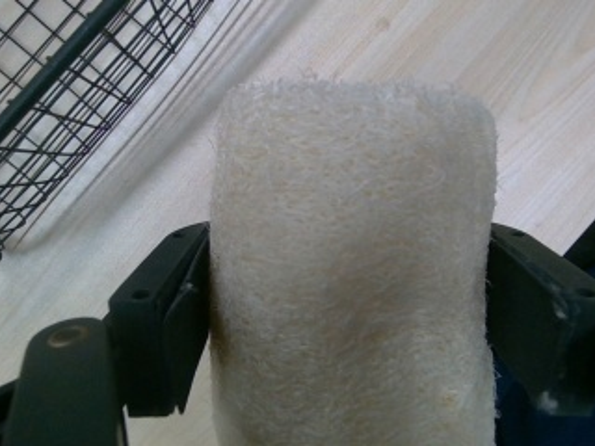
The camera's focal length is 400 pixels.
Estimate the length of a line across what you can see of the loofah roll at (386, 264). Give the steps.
Physical span ≈ 5.3 cm
Edge pixels: (212, 263), (484, 265)
Span in the image = √((484 - 212)² + (265 - 263)²) = 272 px
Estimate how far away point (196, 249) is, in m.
0.086
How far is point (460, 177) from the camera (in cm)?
7.1
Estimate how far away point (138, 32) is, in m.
0.159
